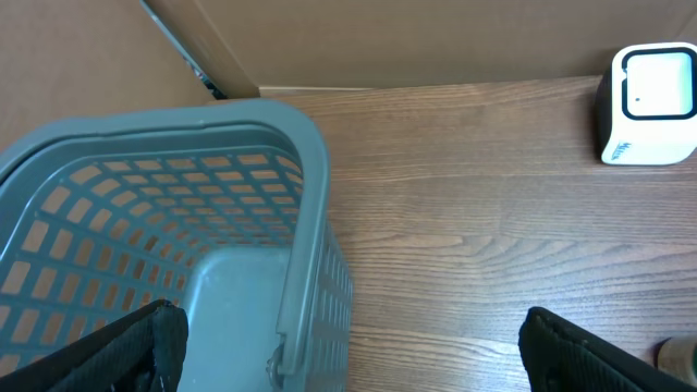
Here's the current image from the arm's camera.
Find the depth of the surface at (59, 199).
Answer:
I'd say 13.0 inches.
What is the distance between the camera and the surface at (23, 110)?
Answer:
Somewhere near 16.5 inches.
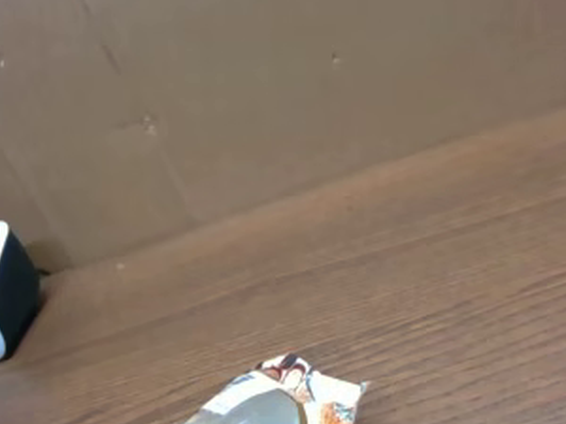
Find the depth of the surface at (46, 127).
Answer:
I'd say 24.1 inches.
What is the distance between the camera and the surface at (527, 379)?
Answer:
Somewhere near 12.2 inches.
